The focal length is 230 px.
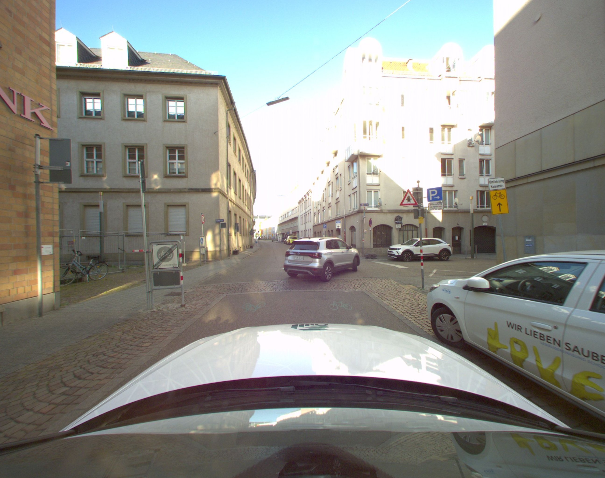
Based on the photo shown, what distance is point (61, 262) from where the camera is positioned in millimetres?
5342

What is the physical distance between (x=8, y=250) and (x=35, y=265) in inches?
21.8

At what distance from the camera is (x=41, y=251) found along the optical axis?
479 centimetres

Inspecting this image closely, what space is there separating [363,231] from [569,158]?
43.4 ft

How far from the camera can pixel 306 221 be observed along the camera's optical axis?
46381 mm

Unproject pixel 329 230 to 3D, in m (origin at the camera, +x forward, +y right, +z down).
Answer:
(27.91, 2.83, -0.88)

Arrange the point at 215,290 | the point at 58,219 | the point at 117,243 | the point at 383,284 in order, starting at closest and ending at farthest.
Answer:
1. the point at 58,219
2. the point at 215,290
3. the point at 383,284
4. the point at 117,243

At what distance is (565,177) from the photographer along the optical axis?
476cm

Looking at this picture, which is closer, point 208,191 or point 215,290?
point 215,290

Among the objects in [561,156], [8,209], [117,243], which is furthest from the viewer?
[117,243]

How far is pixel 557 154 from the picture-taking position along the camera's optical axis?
16.0 feet

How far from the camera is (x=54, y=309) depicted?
5.16m

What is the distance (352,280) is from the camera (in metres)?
8.10

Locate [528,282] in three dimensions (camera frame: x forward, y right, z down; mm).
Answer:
(2560, 2507, 497)

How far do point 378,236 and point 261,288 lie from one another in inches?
533

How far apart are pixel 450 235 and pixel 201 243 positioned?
62.1 ft

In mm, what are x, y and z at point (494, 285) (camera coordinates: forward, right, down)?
(2772, 2305, 581)

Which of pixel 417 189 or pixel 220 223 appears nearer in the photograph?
pixel 220 223

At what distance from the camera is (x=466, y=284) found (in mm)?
2905

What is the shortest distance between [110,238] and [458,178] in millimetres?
27036

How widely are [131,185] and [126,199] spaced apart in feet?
3.40

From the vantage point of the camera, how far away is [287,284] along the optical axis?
786 centimetres

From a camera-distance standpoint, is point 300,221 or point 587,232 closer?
point 587,232
